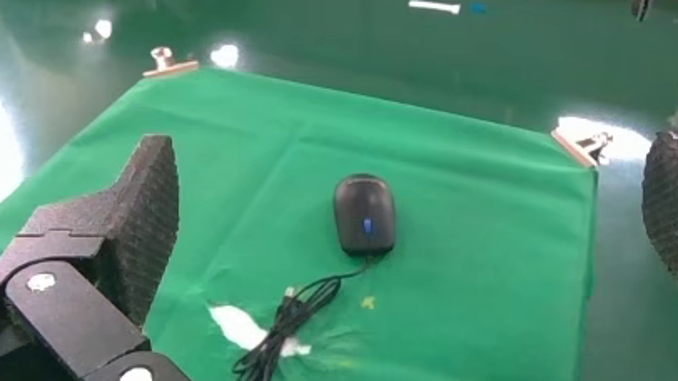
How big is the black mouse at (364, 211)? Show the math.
Real size ≈ 8.1 cm
Edge pixels: (364, 174), (364, 254)
Apparent size = 254 - 174 = 80 px
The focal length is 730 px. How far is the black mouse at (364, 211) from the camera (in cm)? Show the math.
Depth = focal length · real size / apparent size = 730 · 8.1 / 80 = 73.9 cm
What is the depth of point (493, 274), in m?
0.67
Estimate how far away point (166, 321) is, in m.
0.61
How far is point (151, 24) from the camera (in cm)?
253.9
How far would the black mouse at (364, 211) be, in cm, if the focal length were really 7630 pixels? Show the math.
Depth = focal length · real size / apparent size = 7630 · 8.1 / 80 = 772.5 cm
